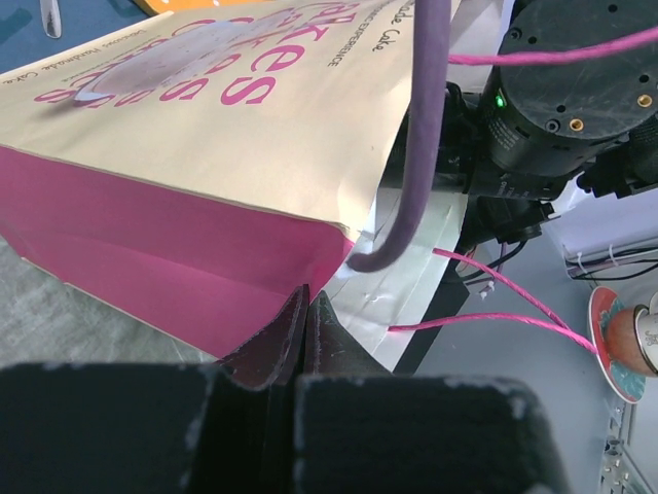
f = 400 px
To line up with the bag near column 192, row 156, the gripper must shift left.
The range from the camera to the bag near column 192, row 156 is 14 cm.
